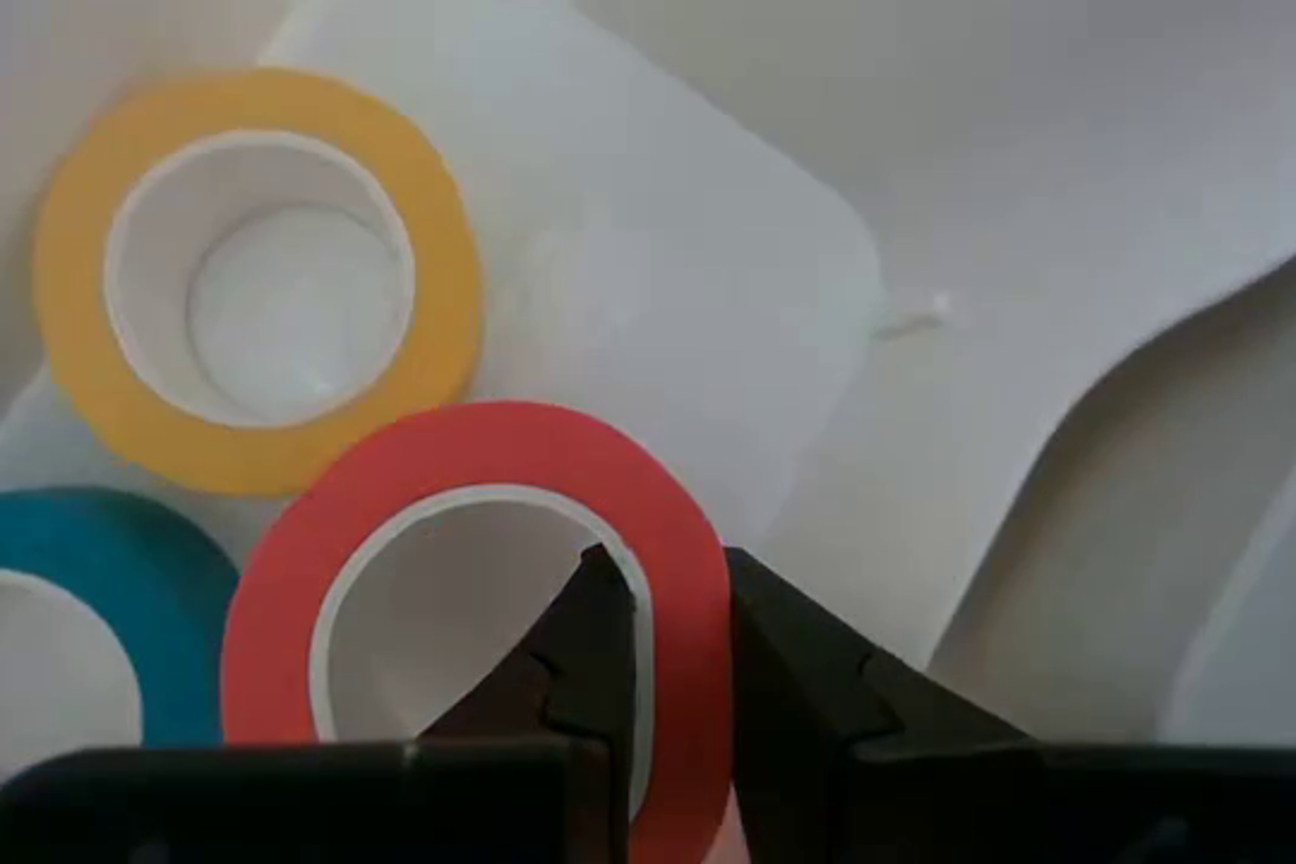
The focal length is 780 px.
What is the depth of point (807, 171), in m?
0.145
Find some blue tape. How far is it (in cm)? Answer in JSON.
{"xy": [94, 538], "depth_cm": 10.7}
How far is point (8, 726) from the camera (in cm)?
11.5
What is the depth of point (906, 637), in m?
0.120
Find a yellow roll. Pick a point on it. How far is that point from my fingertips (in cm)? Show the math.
Where the fingertips would meet: at (666, 575), depth ≈ 11.0 cm
Yellow roll: at (217, 457), depth ≈ 10.6 cm
Ahead = object depth - fingertip depth = 10.6 - 11.0 = -0.4 cm
Right of the fingertips ≈ -6.2 cm
Down from the fingertips ≈ -1.7 cm
Straight-line distance = sqrt(ahead^2 + right^2 + down^2) = sqrt((-0.4)^2 + (-6.2)^2 + (-1.7)^2) = 6.4 cm
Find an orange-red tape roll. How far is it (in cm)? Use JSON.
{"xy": [483, 442], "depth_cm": 9.6}
